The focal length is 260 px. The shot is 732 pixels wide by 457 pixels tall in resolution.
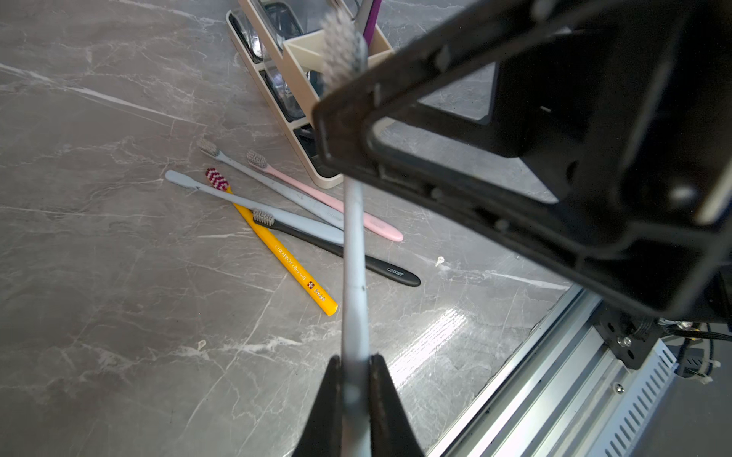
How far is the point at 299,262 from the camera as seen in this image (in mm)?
261

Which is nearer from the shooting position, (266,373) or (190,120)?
(266,373)

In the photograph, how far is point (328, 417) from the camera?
0.215 feet

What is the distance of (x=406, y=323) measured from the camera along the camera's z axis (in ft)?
0.88

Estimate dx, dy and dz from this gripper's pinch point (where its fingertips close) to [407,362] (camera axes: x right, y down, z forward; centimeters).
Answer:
(5.0, 8.0, 16.3)

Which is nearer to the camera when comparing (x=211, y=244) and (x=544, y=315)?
(x=211, y=244)

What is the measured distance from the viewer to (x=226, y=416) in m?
0.22

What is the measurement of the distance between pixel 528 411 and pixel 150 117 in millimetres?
490

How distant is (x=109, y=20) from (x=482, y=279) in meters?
0.50

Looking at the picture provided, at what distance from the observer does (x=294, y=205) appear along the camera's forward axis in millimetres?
275

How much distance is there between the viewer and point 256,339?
0.23 metres

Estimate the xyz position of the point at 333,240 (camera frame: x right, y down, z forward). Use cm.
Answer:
(-2.6, 1.6, 26.7)

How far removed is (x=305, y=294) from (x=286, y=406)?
9.1 centimetres

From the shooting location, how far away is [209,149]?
0.840ft

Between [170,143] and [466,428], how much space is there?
1.323 feet

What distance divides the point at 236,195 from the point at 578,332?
1.373 feet

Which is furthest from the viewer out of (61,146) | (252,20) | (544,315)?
(544,315)

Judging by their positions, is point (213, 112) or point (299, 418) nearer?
point (299, 418)

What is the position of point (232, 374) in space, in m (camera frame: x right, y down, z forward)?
(-0.110, 0.123, 0.225)

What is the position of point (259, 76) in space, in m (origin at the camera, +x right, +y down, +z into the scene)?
(-0.110, -0.154, 0.285)

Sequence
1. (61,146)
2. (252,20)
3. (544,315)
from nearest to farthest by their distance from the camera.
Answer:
(252,20) → (61,146) → (544,315)

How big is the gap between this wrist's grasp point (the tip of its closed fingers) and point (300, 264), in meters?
0.18

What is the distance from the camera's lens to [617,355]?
0.31m

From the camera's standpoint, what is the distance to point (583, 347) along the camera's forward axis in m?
0.30

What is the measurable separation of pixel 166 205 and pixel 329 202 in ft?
0.51

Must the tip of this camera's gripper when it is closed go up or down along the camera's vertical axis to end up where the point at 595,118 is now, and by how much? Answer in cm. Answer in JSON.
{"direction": "up", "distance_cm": 7.0}

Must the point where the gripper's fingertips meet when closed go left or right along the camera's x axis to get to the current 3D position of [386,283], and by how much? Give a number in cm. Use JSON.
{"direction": "right", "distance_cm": 3.0}
